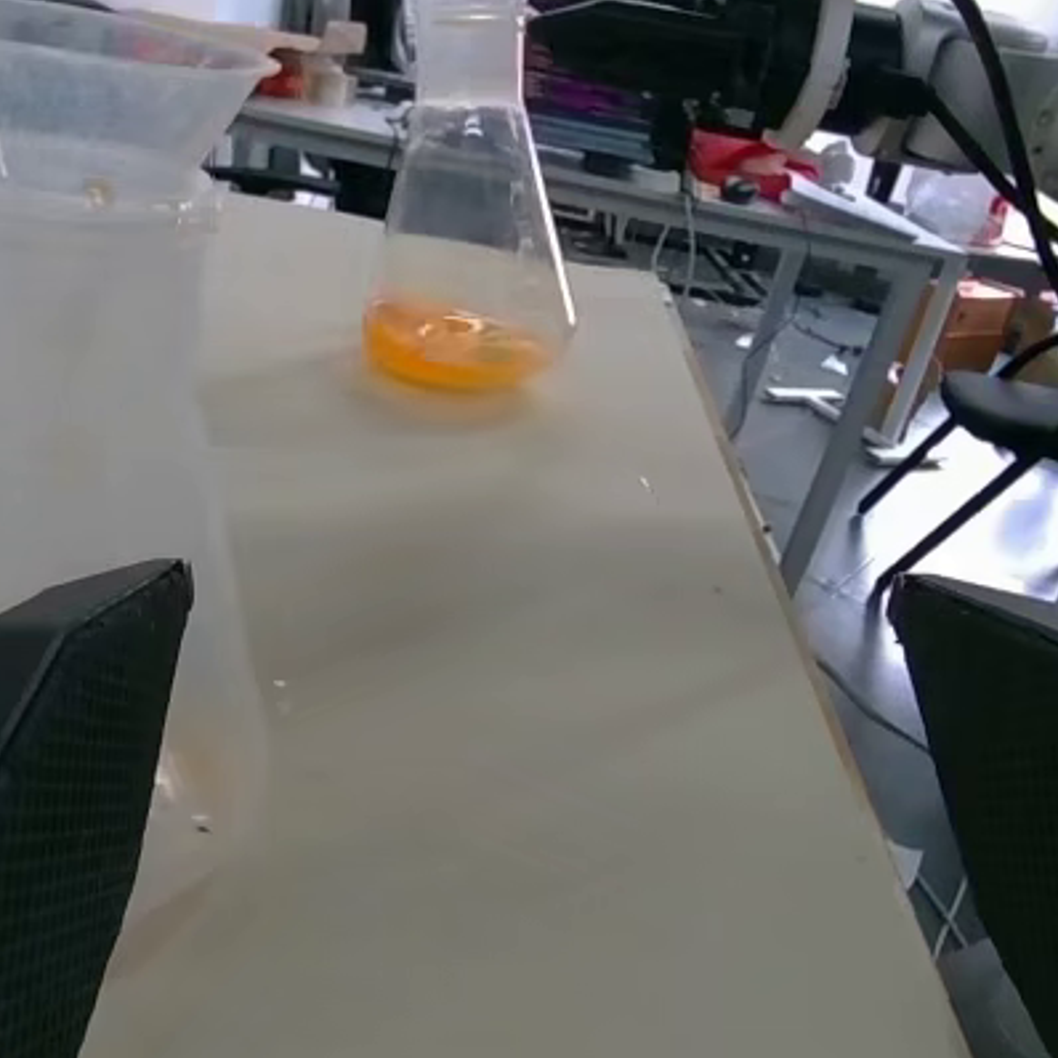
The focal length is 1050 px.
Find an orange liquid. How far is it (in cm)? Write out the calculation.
Position in the image: (423, 344)
Opposite edges: (365, 333), (546, 363)
Span in pixels = √((546 − 365)² + (363 − 333)²) = 183 px
Actual span ≈ 8.2 cm
Distance from the camera = focal length × actual span / span in pixels = 1050 × 8.2 / 183 = 47.0 cm
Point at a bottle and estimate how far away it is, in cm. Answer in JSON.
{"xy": [471, 307], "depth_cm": 45.1}
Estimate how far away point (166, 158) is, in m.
0.133
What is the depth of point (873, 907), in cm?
23.2
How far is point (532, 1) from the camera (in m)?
0.378
